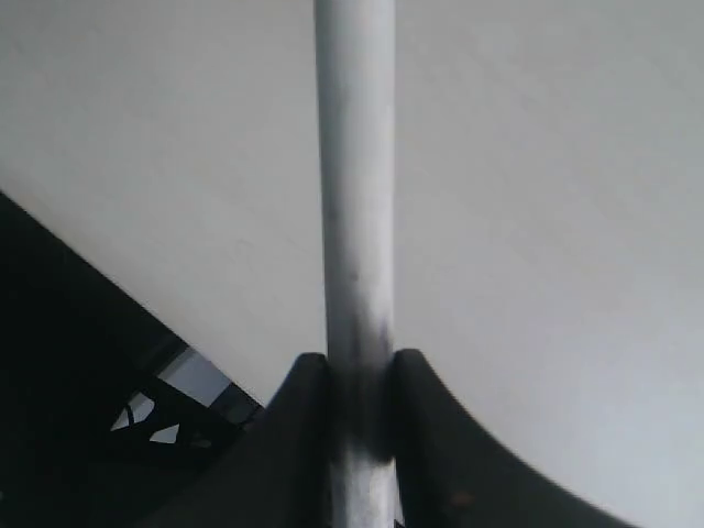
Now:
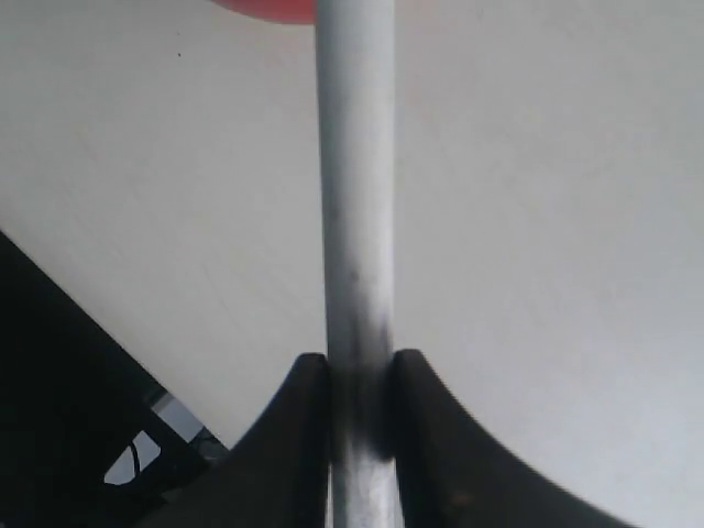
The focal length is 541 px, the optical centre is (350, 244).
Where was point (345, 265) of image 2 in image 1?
moved
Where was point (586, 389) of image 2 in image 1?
[571, 259]
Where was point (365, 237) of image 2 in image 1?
moved
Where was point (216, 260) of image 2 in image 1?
[172, 154]
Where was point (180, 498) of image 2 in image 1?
on the gripper
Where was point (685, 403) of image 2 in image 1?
[677, 264]
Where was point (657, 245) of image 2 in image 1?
[627, 93]
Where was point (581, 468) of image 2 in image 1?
[575, 345]
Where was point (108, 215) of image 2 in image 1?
[56, 115]
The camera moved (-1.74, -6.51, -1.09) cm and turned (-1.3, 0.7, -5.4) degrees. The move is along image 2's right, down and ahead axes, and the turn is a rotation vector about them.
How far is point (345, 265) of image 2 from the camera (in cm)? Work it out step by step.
In image 1: it moved, so can't triangulate
Estimated depth ≈ 10.4 cm
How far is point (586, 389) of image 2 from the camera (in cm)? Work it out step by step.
In image 1: (571, 259)
Lens distortion: small
With the camera's turn undone = (571, 259) rotated by (1.3, -0.7, 5.4) degrees = (561, 267)
Shift in y = 267 - 389 = -122 px
Pixels from centre = 267 - 244 = 23 px
Depth = (focal length × move down - pixels from centre × move ahead) / shift = (541 × (-6.51) - 23 × (-1.09)) / (-122) = (-3521.91 - (-25.07)) / (-122) = -3496.84 / (-122) = 28.7 cm
